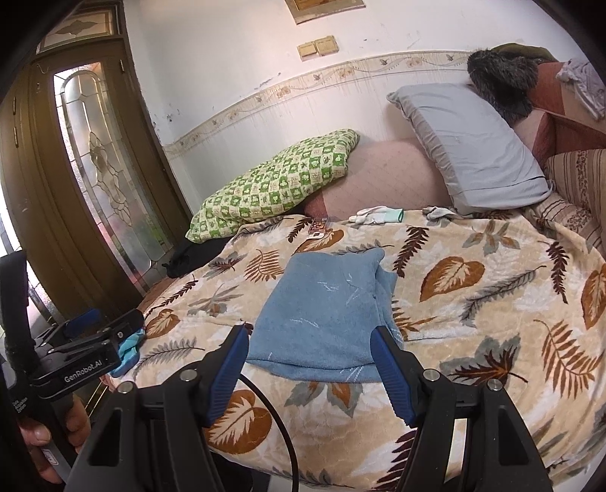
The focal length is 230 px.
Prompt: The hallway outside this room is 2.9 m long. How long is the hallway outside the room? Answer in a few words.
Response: 2.9 m long

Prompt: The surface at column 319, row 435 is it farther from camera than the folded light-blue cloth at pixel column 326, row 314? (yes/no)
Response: no

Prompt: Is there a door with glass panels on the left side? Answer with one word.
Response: Yes

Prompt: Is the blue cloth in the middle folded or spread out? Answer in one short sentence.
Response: The blue cloth is folded.

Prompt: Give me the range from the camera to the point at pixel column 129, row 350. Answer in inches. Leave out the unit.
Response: 18.1

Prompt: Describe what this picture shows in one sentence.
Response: Black gripper jaws with blue pads reach toward a blue cloth lying on a leaf-patterned cover, with pillows behind it and a door with decorative glass on the left.

